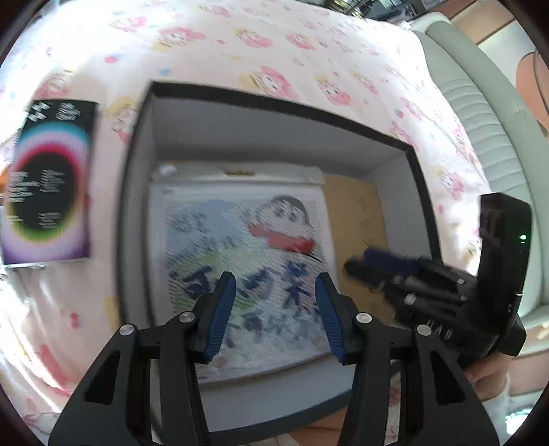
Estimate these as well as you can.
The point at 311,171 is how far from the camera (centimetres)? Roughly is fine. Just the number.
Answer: 23
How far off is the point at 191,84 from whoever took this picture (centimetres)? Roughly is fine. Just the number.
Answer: 11
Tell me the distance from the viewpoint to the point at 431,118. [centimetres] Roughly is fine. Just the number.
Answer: 44
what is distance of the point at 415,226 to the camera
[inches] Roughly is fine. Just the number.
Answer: 9
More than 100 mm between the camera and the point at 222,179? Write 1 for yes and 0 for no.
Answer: 1
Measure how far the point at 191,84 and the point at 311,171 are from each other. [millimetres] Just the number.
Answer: 156
